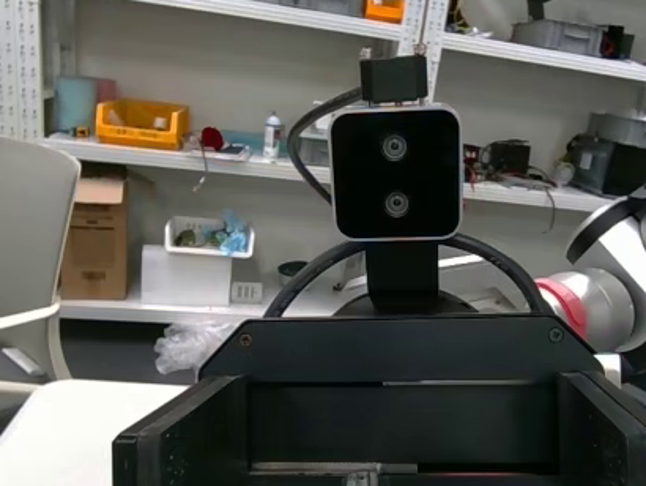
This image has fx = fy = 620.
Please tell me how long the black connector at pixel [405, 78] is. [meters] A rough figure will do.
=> 0.02 m or so.
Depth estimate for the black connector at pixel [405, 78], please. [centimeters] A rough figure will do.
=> 20 cm, roughly.
